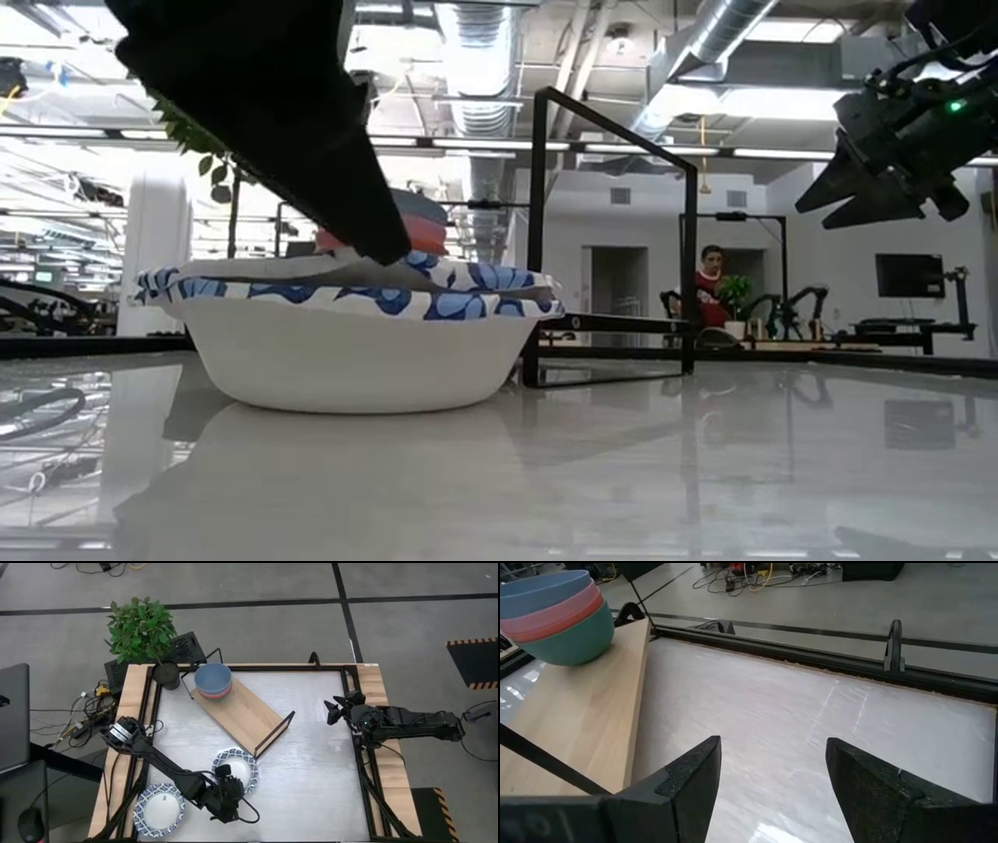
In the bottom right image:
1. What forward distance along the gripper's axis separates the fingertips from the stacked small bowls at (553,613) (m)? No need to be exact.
about 0.28 m
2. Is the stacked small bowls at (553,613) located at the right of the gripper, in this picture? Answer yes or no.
no
